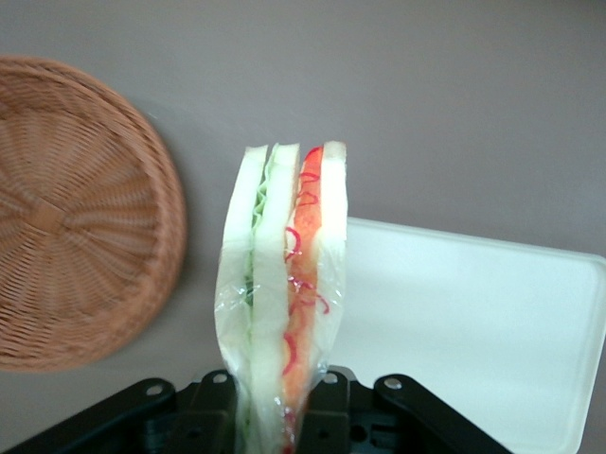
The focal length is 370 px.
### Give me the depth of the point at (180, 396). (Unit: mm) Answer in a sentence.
The range from the camera to the point at (180, 396) is 110 mm.

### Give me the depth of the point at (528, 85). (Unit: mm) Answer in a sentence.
The range from the camera to the point at (528, 85) is 416 mm.

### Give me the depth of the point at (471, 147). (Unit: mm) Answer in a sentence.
The range from the camera to the point at (471, 147) is 417 mm.

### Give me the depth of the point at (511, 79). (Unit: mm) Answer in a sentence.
The range from the camera to the point at (511, 79) is 413 mm.

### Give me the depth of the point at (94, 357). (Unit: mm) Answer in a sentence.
The range from the camera to the point at (94, 357) is 348 mm.

